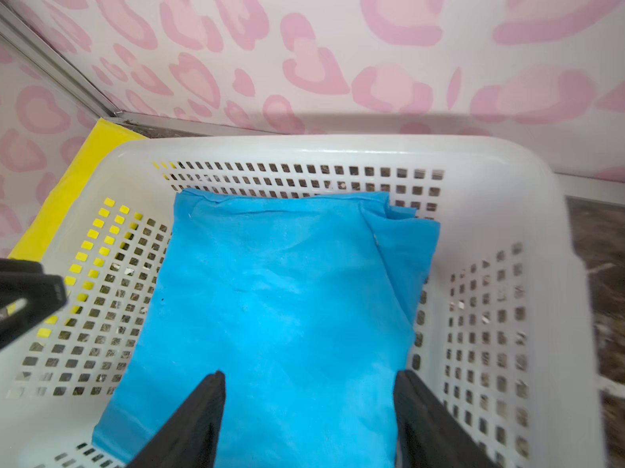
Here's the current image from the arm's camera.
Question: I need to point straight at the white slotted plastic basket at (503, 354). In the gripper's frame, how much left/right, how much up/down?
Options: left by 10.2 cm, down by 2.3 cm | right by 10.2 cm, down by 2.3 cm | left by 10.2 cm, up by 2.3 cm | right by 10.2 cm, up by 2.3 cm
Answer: right by 10.2 cm, down by 2.3 cm

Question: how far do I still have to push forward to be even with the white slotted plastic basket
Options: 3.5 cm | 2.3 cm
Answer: 3.5 cm

